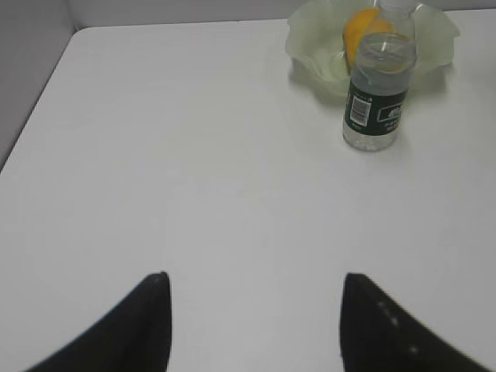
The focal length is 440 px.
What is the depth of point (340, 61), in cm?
59.5
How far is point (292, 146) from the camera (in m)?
0.493
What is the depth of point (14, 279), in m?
0.396
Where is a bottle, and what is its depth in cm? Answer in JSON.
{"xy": [385, 59], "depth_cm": 40.3}
